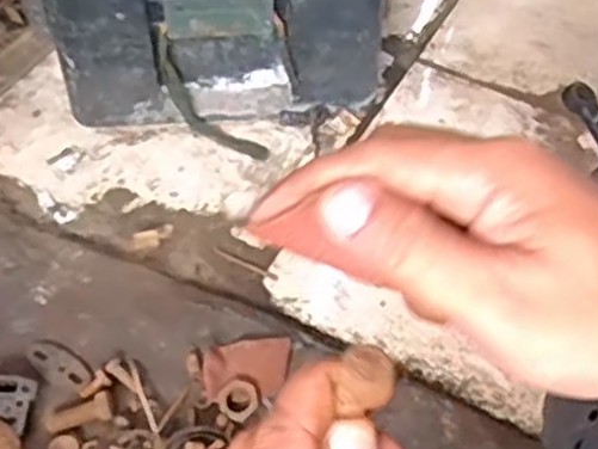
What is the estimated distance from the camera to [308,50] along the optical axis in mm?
903

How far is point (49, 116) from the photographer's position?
97.4 centimetres

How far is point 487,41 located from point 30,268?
60.9 cm

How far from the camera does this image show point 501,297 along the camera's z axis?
232 mm

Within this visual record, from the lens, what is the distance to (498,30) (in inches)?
42.08

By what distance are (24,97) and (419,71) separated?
468 millimetres

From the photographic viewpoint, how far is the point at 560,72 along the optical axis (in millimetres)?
1001

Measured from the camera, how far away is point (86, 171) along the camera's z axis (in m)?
0.935

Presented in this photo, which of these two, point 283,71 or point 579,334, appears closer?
point 579,334

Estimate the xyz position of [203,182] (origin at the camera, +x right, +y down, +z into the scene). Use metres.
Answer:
(-0.104, -0.047, 0.935)

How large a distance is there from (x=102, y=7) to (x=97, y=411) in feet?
1.251

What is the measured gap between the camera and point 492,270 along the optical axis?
233 mm

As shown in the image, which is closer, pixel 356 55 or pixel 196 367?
pixel 196 367

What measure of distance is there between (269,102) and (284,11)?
0.443 ft

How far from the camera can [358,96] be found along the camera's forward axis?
0.971 m

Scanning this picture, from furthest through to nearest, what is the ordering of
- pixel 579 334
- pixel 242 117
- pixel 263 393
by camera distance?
pixel 242 117, pixel 263 393, pixel 579 334

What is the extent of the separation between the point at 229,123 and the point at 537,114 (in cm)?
36.1

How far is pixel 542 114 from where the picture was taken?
0.981 m

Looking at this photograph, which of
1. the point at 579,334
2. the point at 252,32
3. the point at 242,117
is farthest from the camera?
the point at 242,117

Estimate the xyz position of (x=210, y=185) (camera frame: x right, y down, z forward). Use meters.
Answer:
(-0.095, -0.043, 0.931)

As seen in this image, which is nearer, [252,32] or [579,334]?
[579,334]

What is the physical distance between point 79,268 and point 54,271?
23 millimetres

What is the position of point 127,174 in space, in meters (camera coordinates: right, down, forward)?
(-0.186, -0.055, 0.934)
